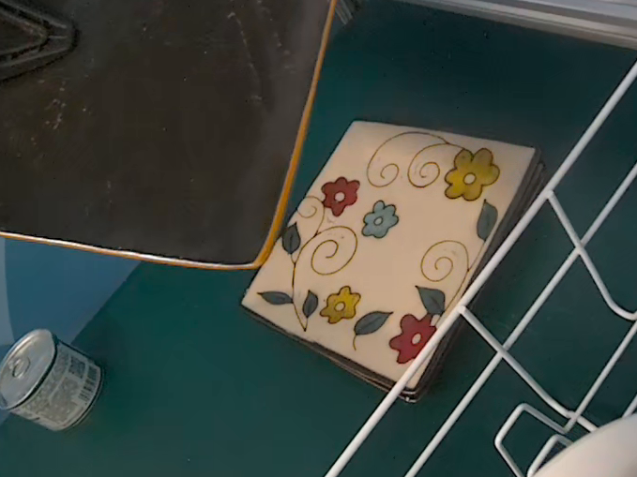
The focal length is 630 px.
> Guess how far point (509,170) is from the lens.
approximately 49.6 cm
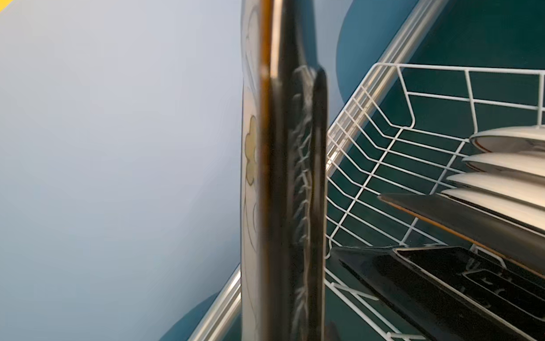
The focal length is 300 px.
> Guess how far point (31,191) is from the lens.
approximately 35.2 cm
